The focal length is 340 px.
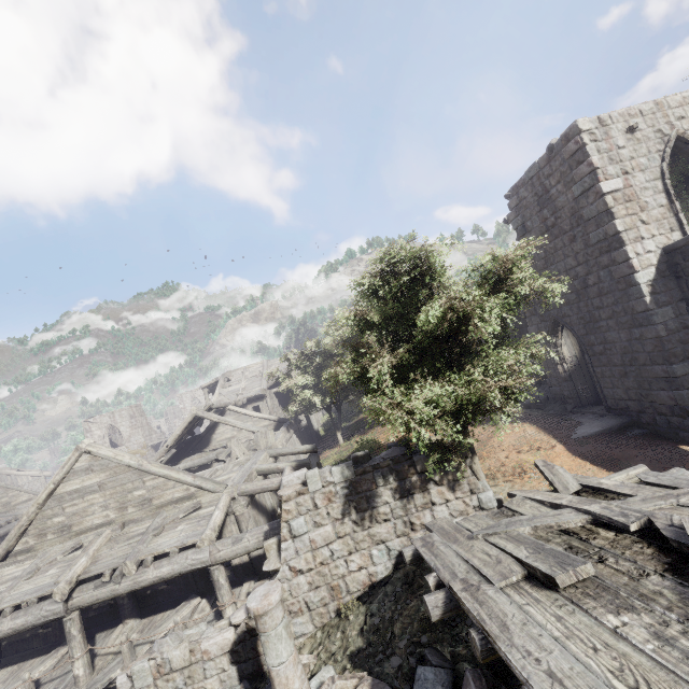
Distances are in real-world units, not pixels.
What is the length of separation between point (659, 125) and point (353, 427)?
2492cm

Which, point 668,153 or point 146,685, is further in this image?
point 668,153

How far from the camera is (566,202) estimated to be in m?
11.9

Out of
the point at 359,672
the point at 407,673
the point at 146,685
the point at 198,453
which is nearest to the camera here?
the point at 407,673

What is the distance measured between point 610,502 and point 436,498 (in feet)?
12.4

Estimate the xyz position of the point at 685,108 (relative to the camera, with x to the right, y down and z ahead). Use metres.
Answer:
(10.80, -7.49, 10.92)

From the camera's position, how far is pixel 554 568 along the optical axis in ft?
13.1

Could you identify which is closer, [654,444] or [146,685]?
[146,685]

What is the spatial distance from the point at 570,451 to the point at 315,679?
961 cm

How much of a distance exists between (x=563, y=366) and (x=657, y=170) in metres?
7.61

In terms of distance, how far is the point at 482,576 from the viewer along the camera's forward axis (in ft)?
15.1

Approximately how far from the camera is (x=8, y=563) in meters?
11.9

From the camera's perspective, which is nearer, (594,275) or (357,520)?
(357,520)

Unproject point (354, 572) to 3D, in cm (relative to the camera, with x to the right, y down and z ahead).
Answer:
(24, 535, 809)

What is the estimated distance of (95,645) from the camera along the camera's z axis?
11.0 m

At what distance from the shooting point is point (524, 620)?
350cm

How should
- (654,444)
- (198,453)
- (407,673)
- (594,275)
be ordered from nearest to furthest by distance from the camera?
1. (407,673)
2. (654,444)
3. (594,275)
4. (198,453)

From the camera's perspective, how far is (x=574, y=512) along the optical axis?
5430 mm

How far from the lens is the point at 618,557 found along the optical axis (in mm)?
4145

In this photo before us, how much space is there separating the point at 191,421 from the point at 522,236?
20.8m

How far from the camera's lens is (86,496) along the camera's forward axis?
40.3ft

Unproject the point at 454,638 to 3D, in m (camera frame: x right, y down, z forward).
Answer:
(2.01, 5.36, 6.27)

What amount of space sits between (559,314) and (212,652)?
15.5 meters
